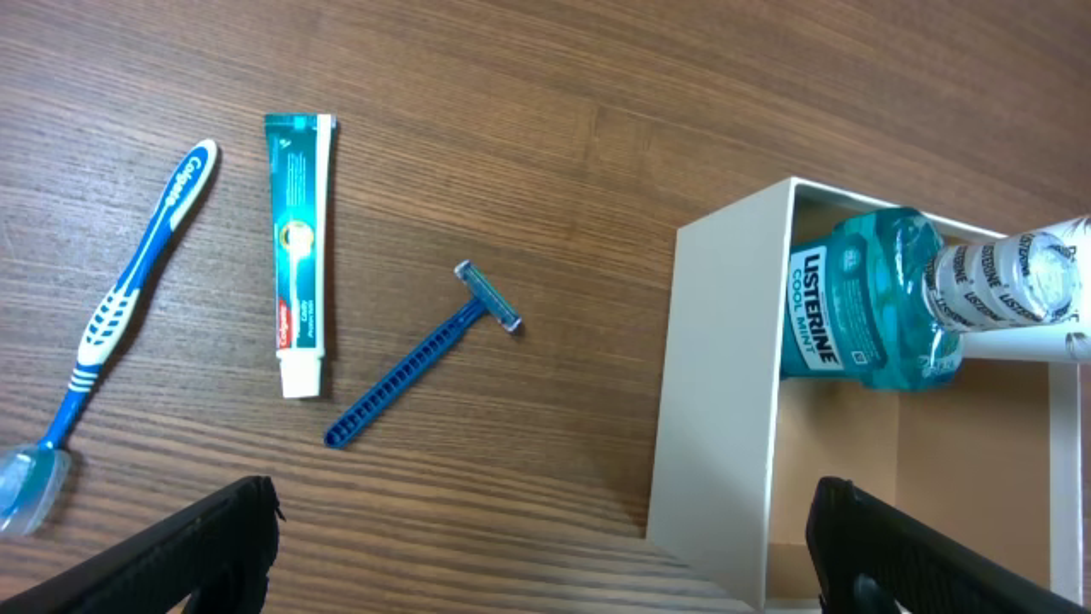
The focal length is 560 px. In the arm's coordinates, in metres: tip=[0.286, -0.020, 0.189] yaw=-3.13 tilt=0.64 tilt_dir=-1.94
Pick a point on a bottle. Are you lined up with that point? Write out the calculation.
Bottle: pixel (888, 297)
Spot straight below the gripper: (438, 421)
Offset right in the image ≈ 0.163 m
Offset up in the image ≈ 0.055 m
Image right, in the arm's axes = (cos(yaw), sin(yaw)) = (cos(-3.13), sin(-3.13)) = (-1.000, -0.012)
Image up, in the arm's axes = (-sin(yaw), cos(yaw)) = (0.012, -1.000)
Move = offset right × image right + offset up × image up = 0.163 × (-1.000, -0.012) + 0.055 × (0.012, -1.000) = (-0.162, -0.057) m
Target = tip + move = (0.286, -0.020) + (-0.162, -0.057) = (0.124, -0.077) m
Length of the move = √((-0.162)² + (-0.057)²) = 0.172 m
Lined up (within 0.02 m)? 0.172 ≥ 0.02, so no
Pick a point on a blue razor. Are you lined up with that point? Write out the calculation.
Blue razor: pixel (486, 301)
Spot straight below the gripper: (438, 421)
Offset right in the image ≈ 0.021 m
Offset up in the image ≈ 0.063 m
Image right, in the arm's axes = (cos(yaw), sin(yaw)) = (cos(-3.13), sin(-3.13)) = (-1.000, -0.012)
Image up, in the arm's axes = (-sin(yaw), cos(yaw)) = (0.012, -1.000)
Move = offset right × image right + offset up × image up = 0.021 × (-1.000, -0.012) + 0.063 × (0.012, -1.000) = (-0.020, -0.063) m
Target = tip + move = (0.286, -0.020) + (-0.020, -0.063) = (0.266, -0.083) m
Length of the move = √((-0.020)² + (-0.063)²) = 0.066 m
Lined up (within 0.02 m)? 0.066 ≥ 0.02, so no
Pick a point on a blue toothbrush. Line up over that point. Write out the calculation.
Blue toothbrush: pixel (31, 463)
Spot straight below the gripper: (438, 421)
Offset right in the image ≈ -0.168 m
Offset up in the image ≈ -0.015 m
Image right, in the arm's axes = (cos(yaw), sin(yaw)) = (cos(-3.13), sin(-3.13)) = (-1.000, -0.012)
Image up, in the arm's axes = (-sin(yaw), cos(yaw)) = (0.012, -1.000)
Move = offset right × image right + offset up × image up = -0.168 × (-1.000, -0.012) + (-0.015) × (0.012, -1.000) = (0.168, 0.017) m
Target = tip + move = (0.286, -0.020) + (0.168, 0.017) = (0.454, -0.003) m
Length of the move = √(0.168² + 0.017²) = 0.169 m
Lined up already (within 0.02 m)? 0.169 ≥ 0.02, so no
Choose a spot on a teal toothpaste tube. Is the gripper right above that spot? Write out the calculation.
Teal toothpaste tube: pixel (297, 130)
Spot straight below the gripper: (438, 421)
Offset right in the image ≈ -0.077 m
Offset up in the image ≈ 0.145 m
Image right, in the arm's axes = (cos(yaw), sin(yaw)) = (cos(-3.13), sin(-3.13)) = (-1.000, -0.012)
Image up, in the arm's axes = (-sin(yaw), cos(yaw)) = (0.012, -1.000)
Move = offset right × image right + offset up × image up = -0.077 × (-1.000, -0.012) + 0.145 × (0.012, -1.000) = (0.079, -0.144) m
Target = tip + move = (0.286, -0.020) + (0.079, -0.144) = (0.365, -0.164) m
Length of the move = √(0.079² + (-0.144)²) = 0.164 m
Lined up (within 0.02 m)? 0.164 ≥ 0.02, so no
